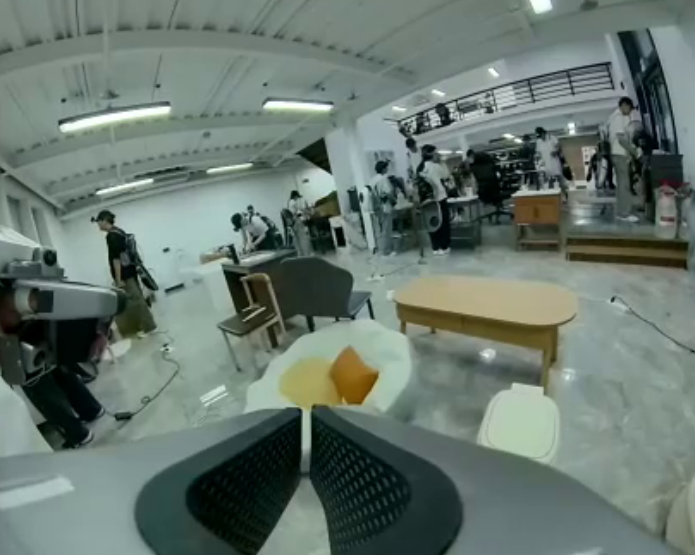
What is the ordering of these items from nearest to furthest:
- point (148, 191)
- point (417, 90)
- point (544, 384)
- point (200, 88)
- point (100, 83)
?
point (544, 384) < point (100, 83) < point (200, 88) < point (417, 90) < point (148, 191)

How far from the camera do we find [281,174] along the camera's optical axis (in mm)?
5476

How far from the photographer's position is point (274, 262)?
188.3 cm

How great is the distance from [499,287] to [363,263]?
9.742 ft

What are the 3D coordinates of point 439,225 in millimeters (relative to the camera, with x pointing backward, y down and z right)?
(-3662, -738, 1328)

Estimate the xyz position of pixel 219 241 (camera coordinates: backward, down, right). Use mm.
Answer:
(-5164, -805, -2763)

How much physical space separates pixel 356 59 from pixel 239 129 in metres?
2.559

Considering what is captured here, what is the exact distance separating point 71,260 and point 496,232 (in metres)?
7.832

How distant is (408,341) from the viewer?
118.1cm

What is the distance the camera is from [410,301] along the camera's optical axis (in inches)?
57.56

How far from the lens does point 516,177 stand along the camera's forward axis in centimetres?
423.0

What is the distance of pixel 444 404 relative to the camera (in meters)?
1.230

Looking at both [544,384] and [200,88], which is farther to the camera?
[200,88]

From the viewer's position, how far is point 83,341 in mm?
162

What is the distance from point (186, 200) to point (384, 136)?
15.018 feet

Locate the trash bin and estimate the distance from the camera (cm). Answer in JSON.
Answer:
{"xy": [522, 423], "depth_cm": 61.2}

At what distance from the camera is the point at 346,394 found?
1.083 meters

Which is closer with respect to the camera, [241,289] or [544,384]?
[544,384]
